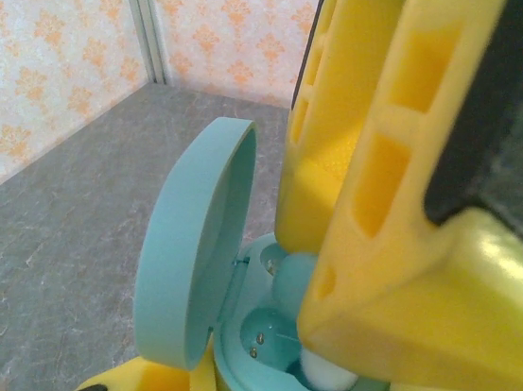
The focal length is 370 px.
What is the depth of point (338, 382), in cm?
6.6
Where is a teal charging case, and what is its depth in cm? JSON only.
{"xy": [240, 291], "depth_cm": 8.3}
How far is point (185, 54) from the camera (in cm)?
79.8
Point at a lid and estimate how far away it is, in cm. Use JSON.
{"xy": [192, 241], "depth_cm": 5.1}
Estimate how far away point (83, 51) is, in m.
0.654
